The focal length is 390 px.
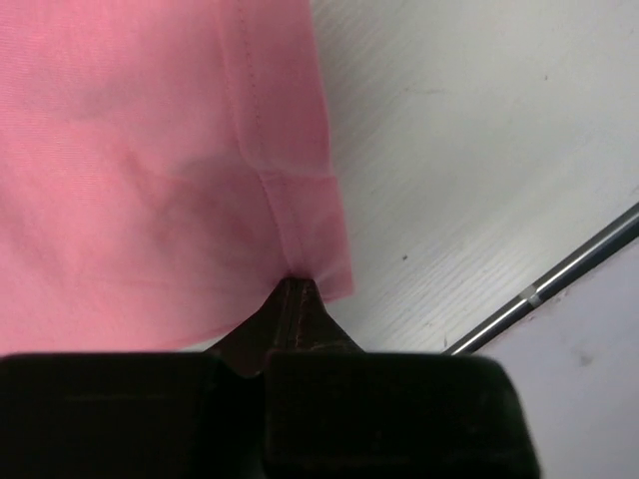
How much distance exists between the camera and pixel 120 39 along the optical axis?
3.81 inches

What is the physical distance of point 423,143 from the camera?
0.131 meters

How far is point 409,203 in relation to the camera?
0.143 m

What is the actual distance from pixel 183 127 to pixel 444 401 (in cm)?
10.3

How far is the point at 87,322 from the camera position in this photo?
0.140m

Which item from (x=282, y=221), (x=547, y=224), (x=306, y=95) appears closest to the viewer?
(x=306, y=95)

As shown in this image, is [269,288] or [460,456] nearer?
[460,456]

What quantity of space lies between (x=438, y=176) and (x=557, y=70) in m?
0.051

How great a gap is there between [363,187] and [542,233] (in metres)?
0.090

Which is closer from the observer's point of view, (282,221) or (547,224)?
(282,221)

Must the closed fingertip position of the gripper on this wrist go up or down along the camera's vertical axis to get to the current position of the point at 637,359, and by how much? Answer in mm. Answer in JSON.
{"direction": "down", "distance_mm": 58}

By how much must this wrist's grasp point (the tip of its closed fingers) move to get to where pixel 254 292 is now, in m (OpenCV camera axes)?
(-0.017, 0.002, -0.001)

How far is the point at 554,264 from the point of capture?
182 millimetres

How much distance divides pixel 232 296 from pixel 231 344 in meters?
0.065

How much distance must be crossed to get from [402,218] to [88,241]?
0.354 ft

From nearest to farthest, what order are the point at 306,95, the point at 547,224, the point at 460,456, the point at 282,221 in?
the point at 460,456, the point at 306,95, the point at 282,221, the point at 547,224

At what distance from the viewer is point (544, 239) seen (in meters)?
0.171

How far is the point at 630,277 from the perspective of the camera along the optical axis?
196mm

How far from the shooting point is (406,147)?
13.1cm

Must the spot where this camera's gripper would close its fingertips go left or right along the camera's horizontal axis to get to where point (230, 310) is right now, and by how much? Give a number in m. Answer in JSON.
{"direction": "left", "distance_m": 0.026}

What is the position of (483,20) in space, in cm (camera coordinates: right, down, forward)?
(5.1, -6.6, 11.4)

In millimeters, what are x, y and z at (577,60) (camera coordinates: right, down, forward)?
(88, -61, 129)

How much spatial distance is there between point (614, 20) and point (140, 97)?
14.8cm

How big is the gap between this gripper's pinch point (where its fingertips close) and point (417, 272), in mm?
52

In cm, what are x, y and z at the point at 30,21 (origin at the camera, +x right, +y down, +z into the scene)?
(-6.6, -5.2, 9.1)

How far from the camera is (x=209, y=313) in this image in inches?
5.89

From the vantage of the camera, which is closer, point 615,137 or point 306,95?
point 306,95
